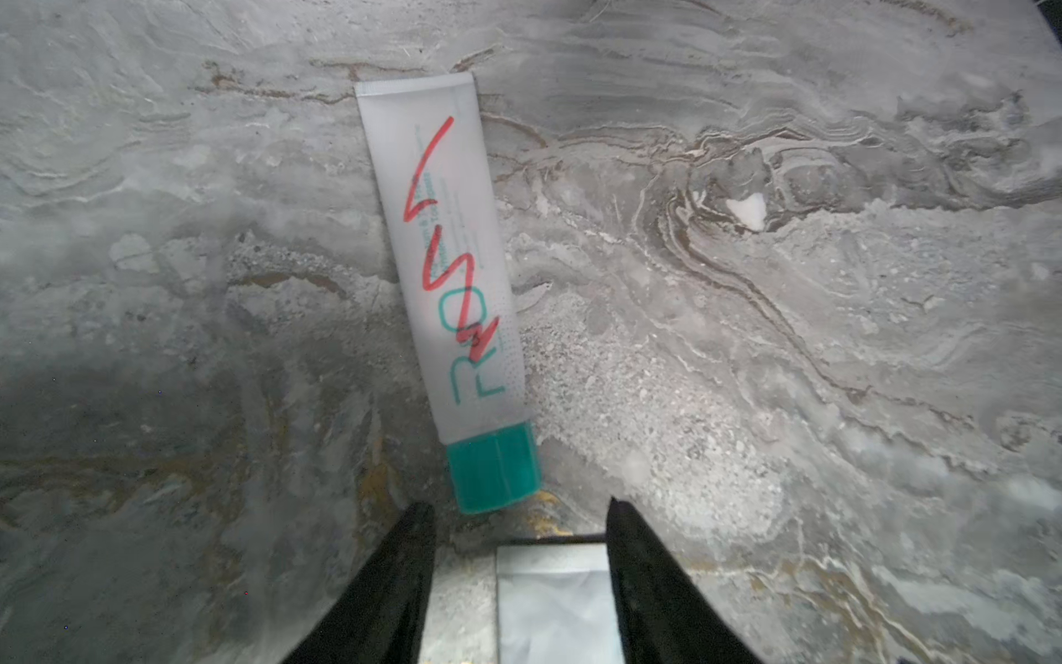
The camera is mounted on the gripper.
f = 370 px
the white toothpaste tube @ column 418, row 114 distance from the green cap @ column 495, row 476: 139 millimeters
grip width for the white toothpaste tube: 40 millimeters
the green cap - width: 29 millimeters
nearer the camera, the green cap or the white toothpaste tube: the green cap
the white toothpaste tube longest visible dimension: 165 millimeters
